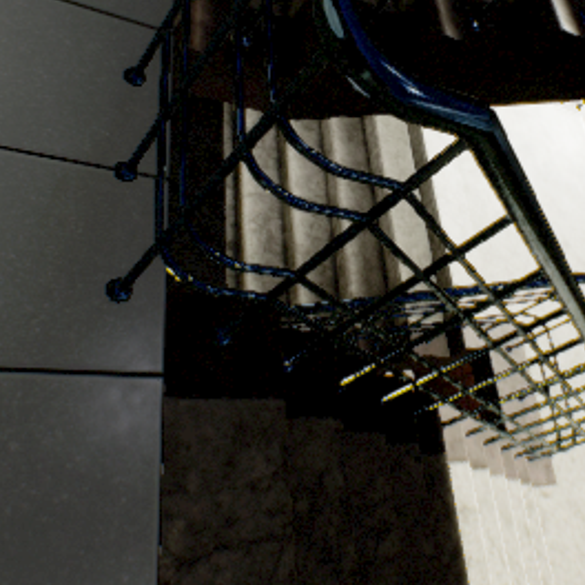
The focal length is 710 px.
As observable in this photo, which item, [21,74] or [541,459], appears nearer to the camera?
[21,74]

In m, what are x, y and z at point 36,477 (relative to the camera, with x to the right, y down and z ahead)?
(-0.46, 0.32, 1.50)

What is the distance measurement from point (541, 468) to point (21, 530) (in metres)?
3.74

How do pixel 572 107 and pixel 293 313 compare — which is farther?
pixel 572 107

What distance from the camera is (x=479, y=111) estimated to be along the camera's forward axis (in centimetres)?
97

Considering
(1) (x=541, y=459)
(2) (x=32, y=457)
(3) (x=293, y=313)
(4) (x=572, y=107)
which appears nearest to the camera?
(2) (x=32, y=457)

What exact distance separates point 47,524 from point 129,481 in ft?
0.52

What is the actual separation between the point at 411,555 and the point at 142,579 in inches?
45.7

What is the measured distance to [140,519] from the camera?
1566 millimetres

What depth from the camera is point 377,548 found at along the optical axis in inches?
86.2

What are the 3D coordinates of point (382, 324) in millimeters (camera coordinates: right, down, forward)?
(623, 178, 4794)

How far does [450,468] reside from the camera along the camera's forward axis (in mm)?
3081

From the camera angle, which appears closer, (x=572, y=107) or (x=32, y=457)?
(x=32, y=457)

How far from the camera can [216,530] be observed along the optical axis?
1626 millimetres

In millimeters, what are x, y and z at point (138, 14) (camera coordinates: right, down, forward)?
(-440, -812, 2014)

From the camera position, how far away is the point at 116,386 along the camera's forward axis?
163 cm

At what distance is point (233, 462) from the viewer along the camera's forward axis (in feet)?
5.55

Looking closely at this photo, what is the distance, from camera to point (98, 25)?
1.93m

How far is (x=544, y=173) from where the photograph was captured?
579 centimetres

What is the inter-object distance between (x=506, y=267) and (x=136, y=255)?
385cm

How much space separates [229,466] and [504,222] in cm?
81

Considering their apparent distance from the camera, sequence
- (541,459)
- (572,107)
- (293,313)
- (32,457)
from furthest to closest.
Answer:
(572,107) → (541,459) → (293,313) → (32,457)

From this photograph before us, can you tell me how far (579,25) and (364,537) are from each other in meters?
1.60
